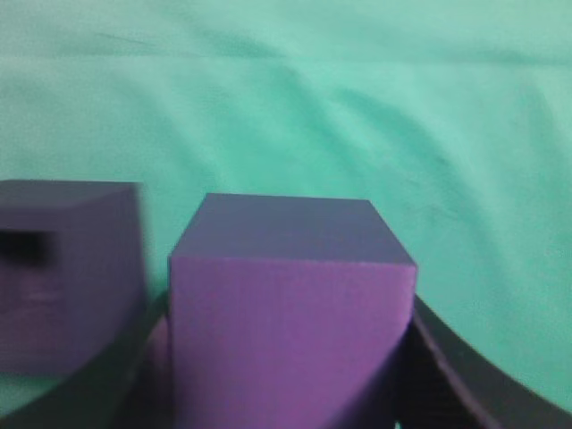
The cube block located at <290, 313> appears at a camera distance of 10 cm.
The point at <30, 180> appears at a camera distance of 26 cm.
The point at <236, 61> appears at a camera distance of 24 cm.
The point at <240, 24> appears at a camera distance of 24 cm.
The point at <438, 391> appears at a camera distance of 7 cm.
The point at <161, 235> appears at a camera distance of 27 cm.
